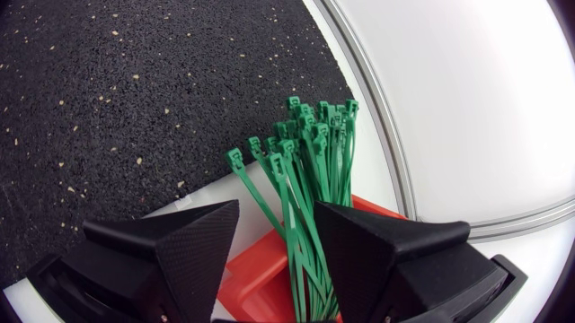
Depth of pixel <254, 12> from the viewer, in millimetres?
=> It's 233mm away.
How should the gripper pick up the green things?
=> Close the fingers gently around the bundle and lift it straight out so the strands don't scatter.
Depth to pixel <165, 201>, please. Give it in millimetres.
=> That's 136mm.
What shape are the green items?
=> Long, thin strips with small blocky heads
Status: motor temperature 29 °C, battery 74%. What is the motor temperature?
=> 29 °C
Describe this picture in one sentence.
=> A bundle of green zip ties stands in a red container between two black gripper fingers, beside a dark speckled mat and a white surface.
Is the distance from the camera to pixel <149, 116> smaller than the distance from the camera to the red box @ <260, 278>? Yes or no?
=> no
